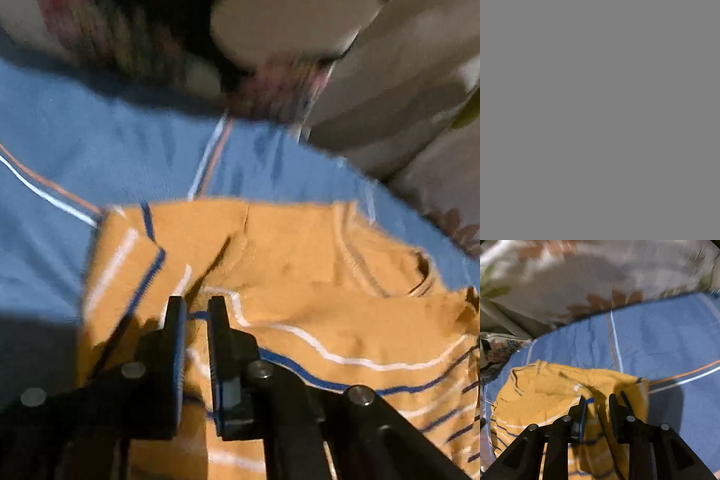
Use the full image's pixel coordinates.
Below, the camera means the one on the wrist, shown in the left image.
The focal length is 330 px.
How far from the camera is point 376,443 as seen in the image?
0.185ft

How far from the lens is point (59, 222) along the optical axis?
151mm

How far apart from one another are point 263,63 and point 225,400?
24.6 centimetres

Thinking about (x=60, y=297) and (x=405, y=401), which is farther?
(x=405, y=401)

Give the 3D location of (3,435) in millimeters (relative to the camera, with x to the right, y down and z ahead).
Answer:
(-50, 45, 48)

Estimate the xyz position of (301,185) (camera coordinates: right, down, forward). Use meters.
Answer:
(0.047, -0.041, 0.240)

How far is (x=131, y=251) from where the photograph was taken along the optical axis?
0.163m

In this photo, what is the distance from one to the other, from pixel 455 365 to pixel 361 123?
283 mm

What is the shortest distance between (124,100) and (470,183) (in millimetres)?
390

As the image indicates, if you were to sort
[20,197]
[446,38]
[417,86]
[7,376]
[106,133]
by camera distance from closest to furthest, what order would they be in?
[7,376] < [20,197] < [106,133] < [446,38] < [417,86]

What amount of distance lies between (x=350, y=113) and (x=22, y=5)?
35.9 cm

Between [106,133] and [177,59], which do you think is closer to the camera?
[106,133]

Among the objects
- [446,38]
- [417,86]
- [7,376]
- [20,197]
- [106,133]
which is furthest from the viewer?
[417,86]

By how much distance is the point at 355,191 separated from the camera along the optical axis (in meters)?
0.272

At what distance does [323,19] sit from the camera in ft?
0.615

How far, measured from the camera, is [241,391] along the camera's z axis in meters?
0.079

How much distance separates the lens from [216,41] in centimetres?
21.2

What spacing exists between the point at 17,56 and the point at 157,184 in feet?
0.525

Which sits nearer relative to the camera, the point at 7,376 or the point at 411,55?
the point at 7,376

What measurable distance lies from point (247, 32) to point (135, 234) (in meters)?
0.165

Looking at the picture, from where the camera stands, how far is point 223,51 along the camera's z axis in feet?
0.729

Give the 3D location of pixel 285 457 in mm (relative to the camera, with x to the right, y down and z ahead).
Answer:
(10, 43, 53)

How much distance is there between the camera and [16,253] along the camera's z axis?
13.3 centimetres
